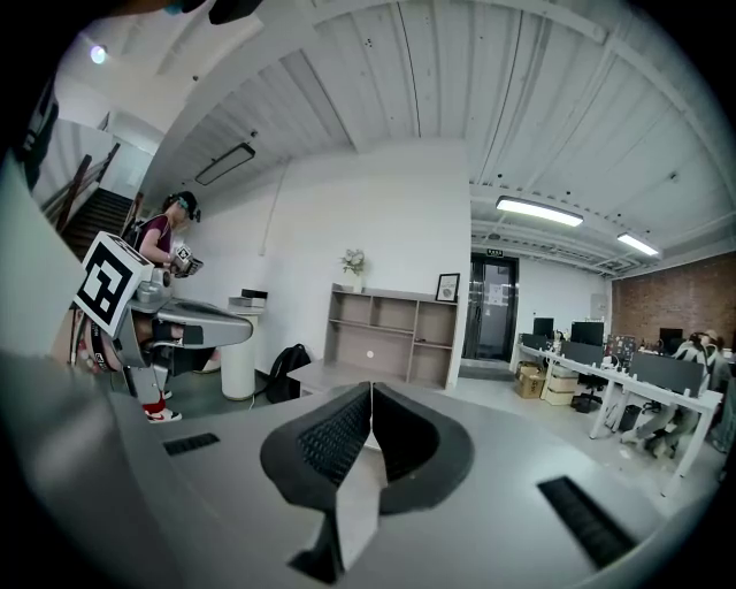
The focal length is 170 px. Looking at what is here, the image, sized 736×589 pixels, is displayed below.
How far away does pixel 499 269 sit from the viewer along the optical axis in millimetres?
3457

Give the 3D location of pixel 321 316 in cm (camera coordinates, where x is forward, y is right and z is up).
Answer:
(144.7, -40.2, -18.5)

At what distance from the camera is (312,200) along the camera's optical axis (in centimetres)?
161.5

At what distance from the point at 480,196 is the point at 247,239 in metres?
3.013

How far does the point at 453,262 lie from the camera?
3.931ft

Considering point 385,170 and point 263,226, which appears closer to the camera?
point 385,170

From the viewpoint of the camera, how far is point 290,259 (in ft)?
5.266

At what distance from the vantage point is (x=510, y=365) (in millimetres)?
3090

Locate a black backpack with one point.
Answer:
[288, 369]

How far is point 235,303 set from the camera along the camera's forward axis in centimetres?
145.0

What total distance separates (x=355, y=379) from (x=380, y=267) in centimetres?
83.6

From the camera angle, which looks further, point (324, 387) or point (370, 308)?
point (370, 308)

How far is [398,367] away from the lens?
123.7cm

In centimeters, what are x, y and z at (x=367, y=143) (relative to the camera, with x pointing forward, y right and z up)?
(139.8, -1.0, 151.3)

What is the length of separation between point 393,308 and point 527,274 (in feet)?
12.967

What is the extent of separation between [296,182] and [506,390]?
15.036ft

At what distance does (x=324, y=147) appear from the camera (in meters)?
1.681

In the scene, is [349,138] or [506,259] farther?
[506,259]
